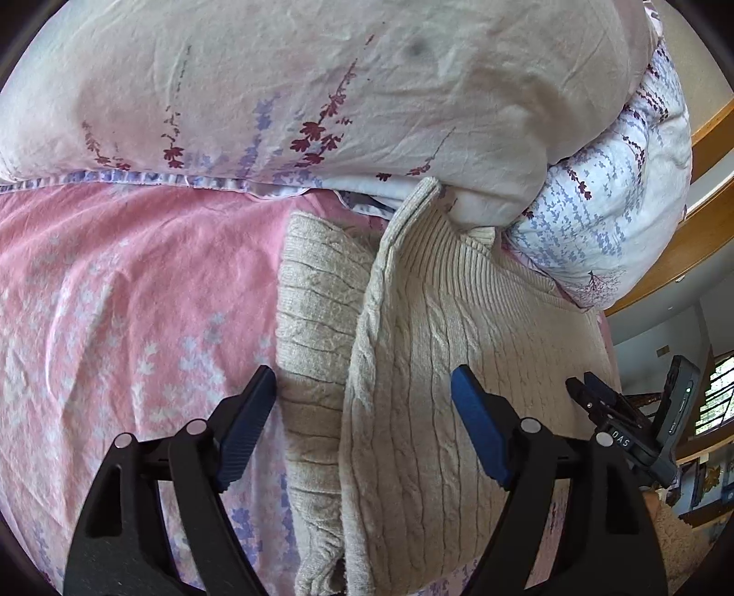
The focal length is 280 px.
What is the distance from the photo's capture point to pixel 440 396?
0.139 meters

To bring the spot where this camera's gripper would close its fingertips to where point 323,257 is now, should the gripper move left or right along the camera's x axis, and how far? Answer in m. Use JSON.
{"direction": "left", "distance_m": 0.019}

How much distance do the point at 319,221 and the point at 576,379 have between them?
272 millimetres

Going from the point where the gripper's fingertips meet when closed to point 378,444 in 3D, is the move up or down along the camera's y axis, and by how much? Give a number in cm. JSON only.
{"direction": "down", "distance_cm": 2.6}

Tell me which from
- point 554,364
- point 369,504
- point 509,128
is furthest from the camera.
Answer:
point 554,364

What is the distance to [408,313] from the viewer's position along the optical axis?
0.155 meters

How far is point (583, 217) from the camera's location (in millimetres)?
206

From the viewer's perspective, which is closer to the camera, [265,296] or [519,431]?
[519,431]

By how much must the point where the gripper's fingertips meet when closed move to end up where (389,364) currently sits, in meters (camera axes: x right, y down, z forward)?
(0.012, -0.004, 0.001)

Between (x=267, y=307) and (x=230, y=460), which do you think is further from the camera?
(x=267, y=307)

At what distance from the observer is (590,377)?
0.251 meters

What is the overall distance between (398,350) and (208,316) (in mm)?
93

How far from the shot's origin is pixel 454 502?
10.8 centimetres

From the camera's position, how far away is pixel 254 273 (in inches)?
5.25

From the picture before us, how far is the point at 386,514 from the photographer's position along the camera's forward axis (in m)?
0.090

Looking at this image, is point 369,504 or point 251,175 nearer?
point 369,504

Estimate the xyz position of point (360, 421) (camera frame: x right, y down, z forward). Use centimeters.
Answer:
(-0.2, 5.0, 10.8)

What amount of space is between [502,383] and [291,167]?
182 mm

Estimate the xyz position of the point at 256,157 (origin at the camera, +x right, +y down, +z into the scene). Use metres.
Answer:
(-0.050, -0.065, 0.111)

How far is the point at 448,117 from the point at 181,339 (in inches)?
6.02

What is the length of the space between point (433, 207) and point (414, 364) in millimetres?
92

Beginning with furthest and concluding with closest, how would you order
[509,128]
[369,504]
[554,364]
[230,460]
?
[554,364] → [509,128] → [369,504] → [230,460]

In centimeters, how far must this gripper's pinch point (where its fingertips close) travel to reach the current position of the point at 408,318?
4.1

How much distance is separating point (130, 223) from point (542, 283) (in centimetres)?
40.2

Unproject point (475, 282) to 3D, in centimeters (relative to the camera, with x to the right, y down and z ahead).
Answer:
(8.3, -1.3, 20.1)

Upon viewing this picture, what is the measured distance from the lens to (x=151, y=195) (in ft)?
0.373

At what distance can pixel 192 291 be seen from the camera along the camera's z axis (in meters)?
0.114
